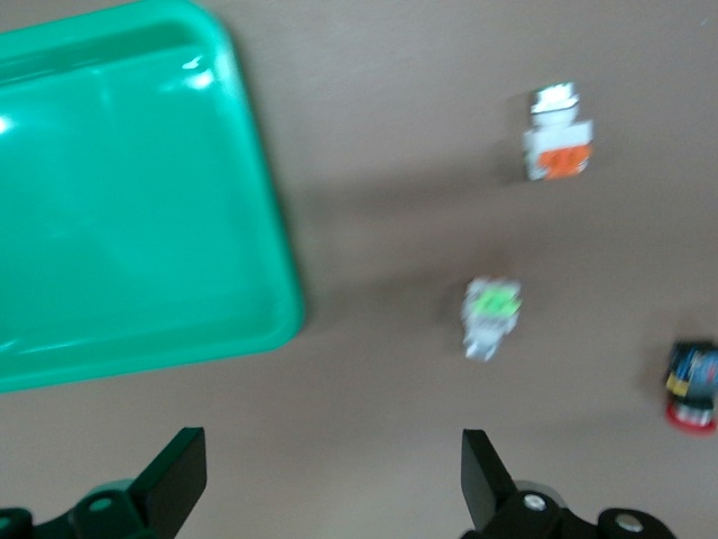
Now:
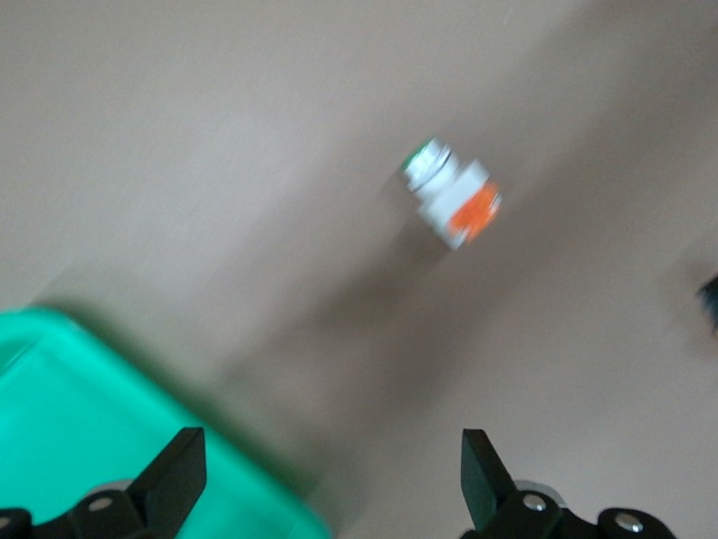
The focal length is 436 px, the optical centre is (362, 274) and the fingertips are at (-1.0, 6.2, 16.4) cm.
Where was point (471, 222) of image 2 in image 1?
[556, 166]
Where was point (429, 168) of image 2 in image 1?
[555, 103]
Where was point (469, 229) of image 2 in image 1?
[550, 170]
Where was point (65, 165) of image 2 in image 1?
out of view
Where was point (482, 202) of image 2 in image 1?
[575, 156]
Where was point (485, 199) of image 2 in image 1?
[578, 155]
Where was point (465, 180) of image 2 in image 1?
[573, 131]
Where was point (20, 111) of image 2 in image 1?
out of view
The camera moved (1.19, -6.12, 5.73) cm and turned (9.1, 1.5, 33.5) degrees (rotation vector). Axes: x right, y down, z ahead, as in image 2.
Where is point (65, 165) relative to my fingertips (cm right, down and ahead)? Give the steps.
In image 1: out of view, so can't triangulate
Estimated depth ≈ 25.5 cm
Right of the camera ≈ -17.6 cm
Down from the camera ≈ -6.4 cm
Offset = (right, down, depth) − fingertips = (-17.6, -6.4, 25.5) − (-1.0, 6.2, 16.4) = (-16.6, -12.6, 9.1) cm
If I closed now, would that point be between the fingertips? no
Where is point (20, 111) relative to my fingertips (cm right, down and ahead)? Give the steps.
In image 1: out of view, so can't triangulate
Estimated depth ≈ 24.7 cm
Right of the camera ≈ -19.6 cm
Down from the camera ≈ -9.3 cm
Offset = (right, down, depth) − fingertips = (-19.6, -9.3, 24.7) − (-1.0, 6.2, 16.4) = (-18.6, -15.5, 8.3) cm
If I closed now, would that point be between the fingertips? no
